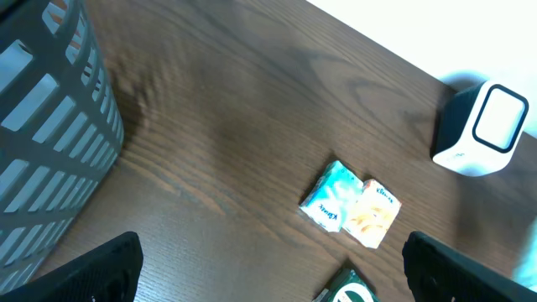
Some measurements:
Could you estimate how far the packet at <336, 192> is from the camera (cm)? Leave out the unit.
33.2
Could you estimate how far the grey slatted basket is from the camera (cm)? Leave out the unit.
15.8
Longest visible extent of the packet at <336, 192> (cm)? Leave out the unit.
7.7
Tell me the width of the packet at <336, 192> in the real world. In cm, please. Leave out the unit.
4.6
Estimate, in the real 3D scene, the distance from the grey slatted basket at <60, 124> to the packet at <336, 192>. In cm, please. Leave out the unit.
27.6
